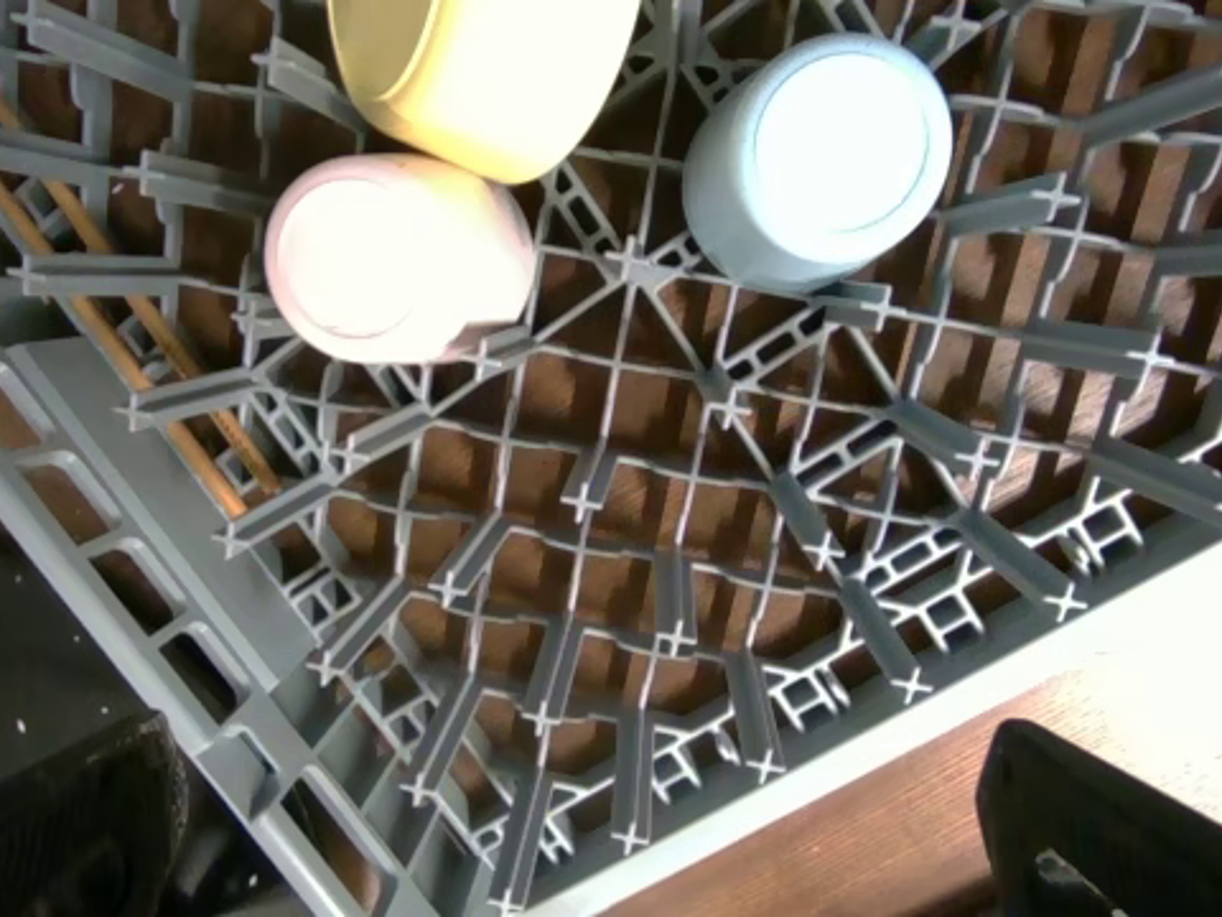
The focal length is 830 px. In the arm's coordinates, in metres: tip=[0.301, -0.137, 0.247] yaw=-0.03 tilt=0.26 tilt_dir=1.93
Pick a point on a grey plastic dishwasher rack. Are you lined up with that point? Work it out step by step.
Grey plastic dishwasher rack: pixel (334, 727)
Going straight down, the gripper lands at: (634, 428)
Offset right in the picture ≈ -0.120 m
Offset up in the picture ≈ -0.122 m
Picture right, in the arm's axes = (cos(yaw), sin(yaw)) = (cos(-0.03), sin(-0.03)) = (1.000, -0.030)
Picture up, in the arm's axes = (-sin(yaw), cos(yaw)) = (0.030, 1.000)
Move = offset right × picture right + offset up × picture up = -0.120 × (1.000, -0.030) + (-0.122) × (0.030, 1.000) = (-0.124, -0.118) m
New position = tip + move = (0.301, -0.137) + (-0.124, -0.118) = (0.177, -0.255) m
Length of the move = √((-0.124)² + (-0.118)²) = 0.171 m
Lined up (within 0.02 m)? 0.171 ≥ 0.02, so no
